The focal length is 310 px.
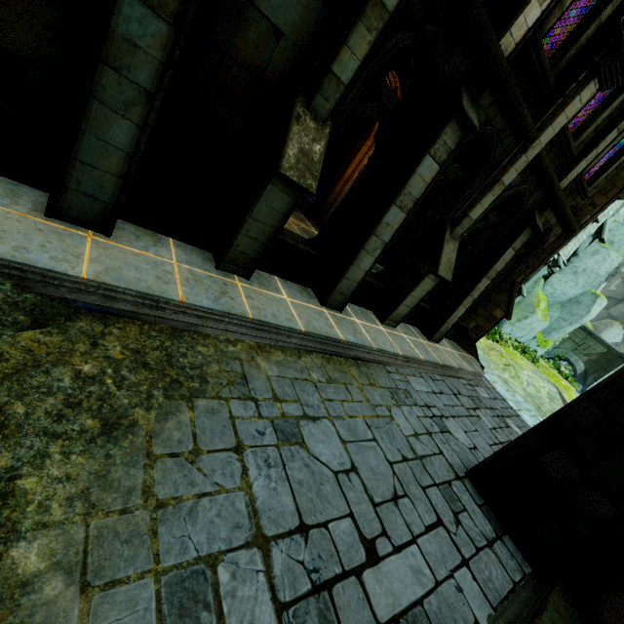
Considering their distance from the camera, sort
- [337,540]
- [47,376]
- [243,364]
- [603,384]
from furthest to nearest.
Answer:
1. [603,384]
2. [243,364]
3. [337,540]
4. [47,376]

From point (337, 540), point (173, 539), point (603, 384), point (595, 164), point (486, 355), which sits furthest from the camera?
point (486, 355)

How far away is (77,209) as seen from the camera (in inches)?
159

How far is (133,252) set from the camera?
4445mm

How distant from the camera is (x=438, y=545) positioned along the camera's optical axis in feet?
13.6

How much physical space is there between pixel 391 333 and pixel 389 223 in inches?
128

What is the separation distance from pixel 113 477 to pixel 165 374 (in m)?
1.22

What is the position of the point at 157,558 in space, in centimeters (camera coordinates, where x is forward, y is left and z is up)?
(233, 115, -184)

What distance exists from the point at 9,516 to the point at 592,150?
499 inches

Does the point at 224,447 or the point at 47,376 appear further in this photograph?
the point at 224,447

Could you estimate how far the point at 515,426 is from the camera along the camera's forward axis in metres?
10.1

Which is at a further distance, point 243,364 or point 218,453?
point 243,364

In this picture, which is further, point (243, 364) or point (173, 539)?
point (243, 364)

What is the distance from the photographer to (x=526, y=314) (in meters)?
20.0

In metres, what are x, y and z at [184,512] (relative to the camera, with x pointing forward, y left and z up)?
(2.67, 1.09, -1.71)

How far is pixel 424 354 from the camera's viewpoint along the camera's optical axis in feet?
29.7

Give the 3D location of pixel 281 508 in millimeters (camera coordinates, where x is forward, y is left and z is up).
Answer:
(3215, 316, -2024)

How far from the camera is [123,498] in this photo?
8.17ft

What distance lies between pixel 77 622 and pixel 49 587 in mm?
273

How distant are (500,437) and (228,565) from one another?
8469 millimetres

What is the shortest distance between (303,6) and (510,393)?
14.5 metres

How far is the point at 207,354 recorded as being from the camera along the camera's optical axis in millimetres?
4227

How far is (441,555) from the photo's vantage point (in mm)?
4039
